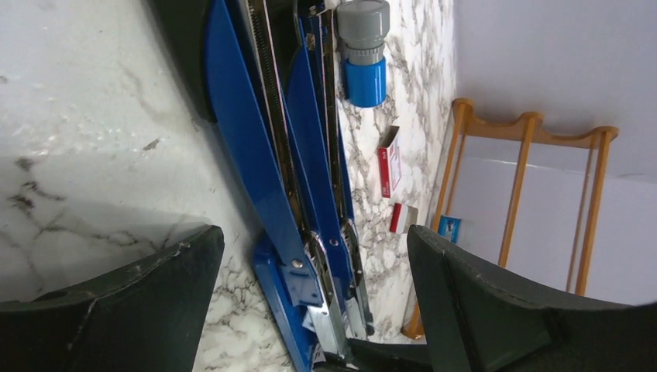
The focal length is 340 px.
Along the gripper's forward direction, how far do the fingertips have left to the blue-capped cylinder near column 363, row 15?

The blue-capped cylinder near column 363, row 15: 123 mm.

Robot self-check: advance 50 mm in gripper direction; still short of the blue cap near column 366, row 77?

yes

Is the blue cap near column 366, row 77 leftward or rightward of the gripper?

Should be right.

